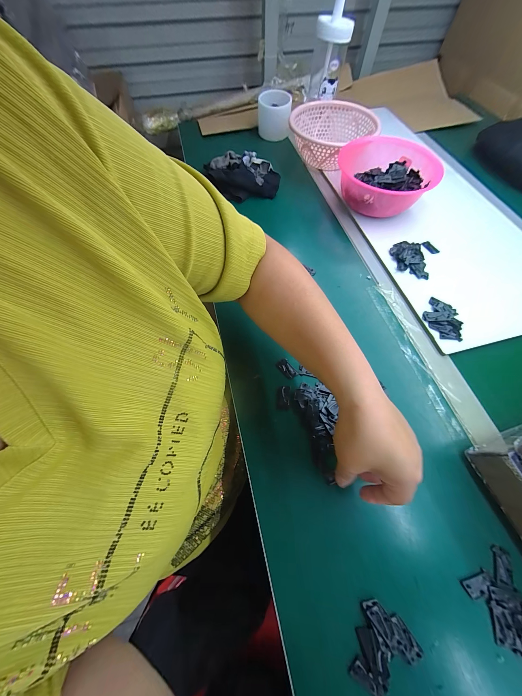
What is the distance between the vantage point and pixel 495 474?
27.1cm

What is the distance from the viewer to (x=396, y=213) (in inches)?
17.73

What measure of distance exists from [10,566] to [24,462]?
0.06m

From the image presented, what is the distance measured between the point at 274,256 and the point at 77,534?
28.3 cm

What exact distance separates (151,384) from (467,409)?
0.41 meters

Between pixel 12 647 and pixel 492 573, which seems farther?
pixel 492 573

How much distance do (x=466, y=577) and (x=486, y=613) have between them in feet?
0.09

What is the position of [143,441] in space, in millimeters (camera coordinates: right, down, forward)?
(-89, 71, 172)

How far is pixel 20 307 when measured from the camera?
12.2 centimetres

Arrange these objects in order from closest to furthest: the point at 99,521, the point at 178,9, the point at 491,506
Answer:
the point at 99,521 < the point at 491,506 < the point at 178,9

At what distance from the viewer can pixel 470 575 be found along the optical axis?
24.6 cm

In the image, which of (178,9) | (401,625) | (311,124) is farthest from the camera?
(178,9)

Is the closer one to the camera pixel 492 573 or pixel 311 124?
pixel 492 573

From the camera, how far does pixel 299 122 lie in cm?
55.2

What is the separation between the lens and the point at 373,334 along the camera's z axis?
0.38 metres

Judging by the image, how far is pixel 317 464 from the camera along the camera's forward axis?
0.30 meters

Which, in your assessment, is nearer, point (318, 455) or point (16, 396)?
point (16, 396)

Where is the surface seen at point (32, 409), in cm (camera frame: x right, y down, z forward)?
(-13.9, 3.7, 13.7)

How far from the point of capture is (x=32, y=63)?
0.371ft

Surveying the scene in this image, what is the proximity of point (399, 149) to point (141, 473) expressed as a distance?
0.70m

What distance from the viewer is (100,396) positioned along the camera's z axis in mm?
154

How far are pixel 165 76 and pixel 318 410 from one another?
1.14 metres

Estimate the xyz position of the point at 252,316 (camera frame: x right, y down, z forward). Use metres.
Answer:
(-0.011, -0.041, 0.295)
